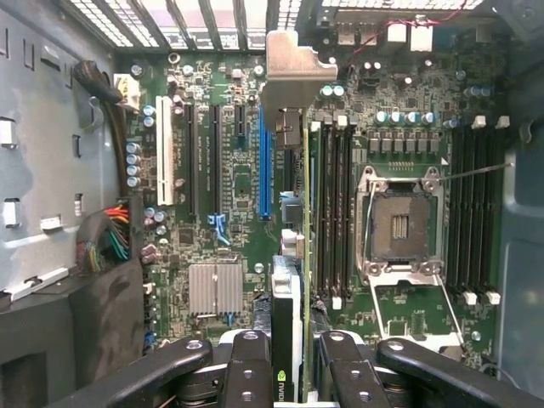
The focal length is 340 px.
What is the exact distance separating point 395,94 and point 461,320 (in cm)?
20.8

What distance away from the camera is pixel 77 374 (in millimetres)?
173

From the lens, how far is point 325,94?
0.272m

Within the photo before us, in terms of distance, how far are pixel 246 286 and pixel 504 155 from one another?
24.9 cm

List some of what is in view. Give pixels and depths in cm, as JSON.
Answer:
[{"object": "flat green motherboard", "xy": [229, 178], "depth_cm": 28.1}, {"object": "gpu", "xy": [286, 307], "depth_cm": 12.7}]

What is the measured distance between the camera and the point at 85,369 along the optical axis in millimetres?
179

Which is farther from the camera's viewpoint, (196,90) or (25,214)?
(196,90)

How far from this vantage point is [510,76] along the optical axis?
0.910 feet

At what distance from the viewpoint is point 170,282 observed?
28.5cm

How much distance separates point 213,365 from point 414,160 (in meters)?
0.249

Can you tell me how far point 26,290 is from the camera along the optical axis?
165 mm

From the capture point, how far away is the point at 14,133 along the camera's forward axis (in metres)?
0.159

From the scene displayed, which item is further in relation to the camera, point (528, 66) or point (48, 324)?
point (528, 66)

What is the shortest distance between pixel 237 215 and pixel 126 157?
0.103 m

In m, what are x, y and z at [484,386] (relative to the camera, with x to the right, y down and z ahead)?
(0.052, 0.044, 0.081)

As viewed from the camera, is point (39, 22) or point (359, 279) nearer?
point (39, 22)

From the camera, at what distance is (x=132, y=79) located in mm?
258

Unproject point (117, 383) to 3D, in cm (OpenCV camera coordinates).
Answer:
(-3.7, 4.2, 8.0)
